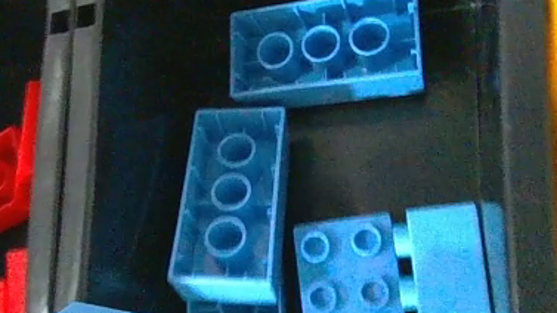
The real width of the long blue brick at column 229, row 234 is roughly 32 millimeters.
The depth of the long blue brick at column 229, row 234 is 184 millimeters.
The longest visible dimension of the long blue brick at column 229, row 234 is 65 millimeters.
